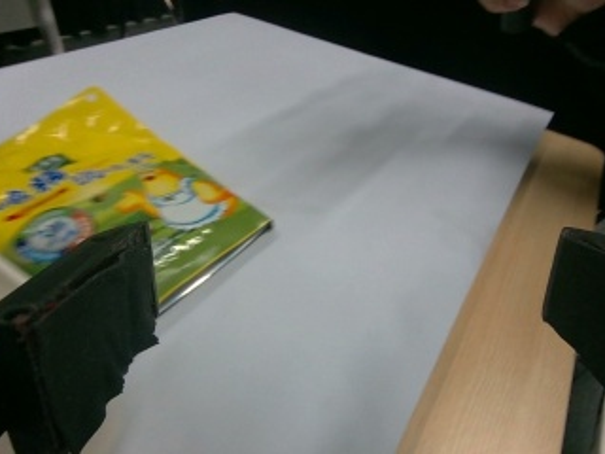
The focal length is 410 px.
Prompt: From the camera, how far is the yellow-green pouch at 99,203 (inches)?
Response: roughly 10.1 in

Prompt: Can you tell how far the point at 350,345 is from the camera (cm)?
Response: roughly 22.5 cm

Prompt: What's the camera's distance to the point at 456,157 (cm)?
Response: roughly 38.6 cm

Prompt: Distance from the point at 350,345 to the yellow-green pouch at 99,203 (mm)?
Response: roughly 174 mm

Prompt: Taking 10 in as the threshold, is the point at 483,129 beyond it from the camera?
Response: yes

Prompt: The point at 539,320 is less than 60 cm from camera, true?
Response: yes

